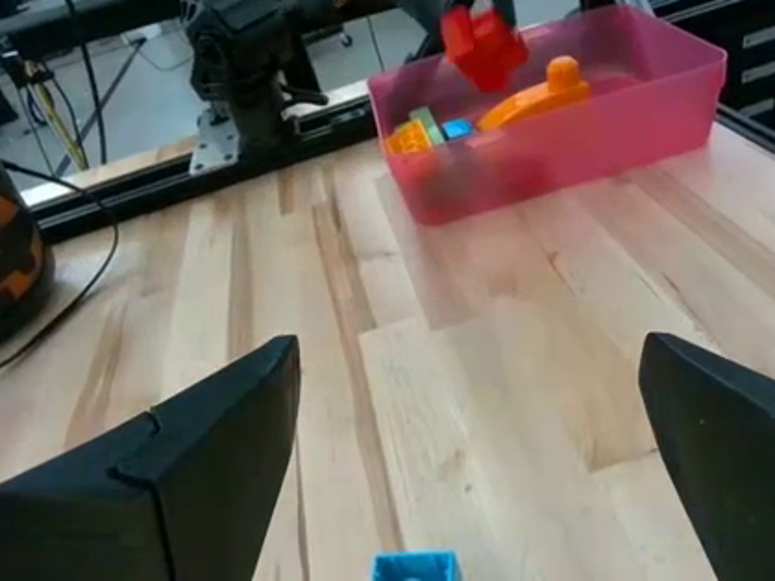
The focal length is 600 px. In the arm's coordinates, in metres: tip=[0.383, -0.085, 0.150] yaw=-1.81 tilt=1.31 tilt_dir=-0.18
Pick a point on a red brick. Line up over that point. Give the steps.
Red brick: at (481, 47)
Spot straight below the gripper: below the picture
Error right in the picture ≈ 0.020 m
Error up in the picture ≈ 0.305 m
Picture right, in the arm's axes = (cos(yaw), sin(yaw)) = (cos(-1.81), sin(-1.81)) = (-0.237, -0.972)
Picture up, in the arm's axes = (-sin(yaw), cos(yaw)) = (0.972, -0.237)
Move = error right × picture right + error up × picture up = 0.020 × (-0.237, -0.972) + 0.305 × (0.972, -0.237) = (0.292, -0.092) m
Target = tip + move = (0.383, -0.085) + (0.292, -0.092) = (0.675, -0.177) m
Distance to move = √(0.292² + (-0.092)²) = 0.306 m
Lined up to begin with (within 0.02 m)? 0.306 ≥ 0.02, so no
